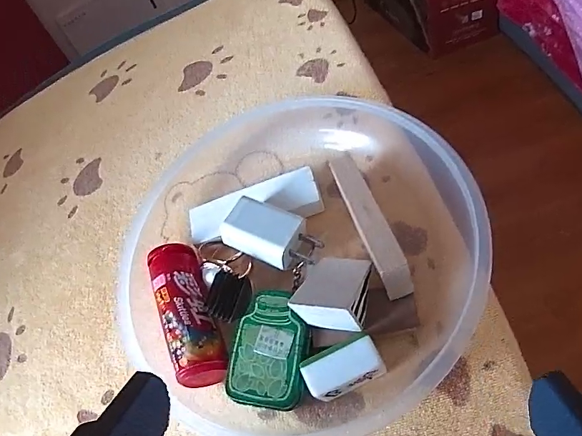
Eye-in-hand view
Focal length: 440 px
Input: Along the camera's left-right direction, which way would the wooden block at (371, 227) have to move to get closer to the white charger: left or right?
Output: Left.
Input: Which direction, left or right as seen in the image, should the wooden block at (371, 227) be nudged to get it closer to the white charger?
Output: Left.
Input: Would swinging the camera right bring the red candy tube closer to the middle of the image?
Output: No.
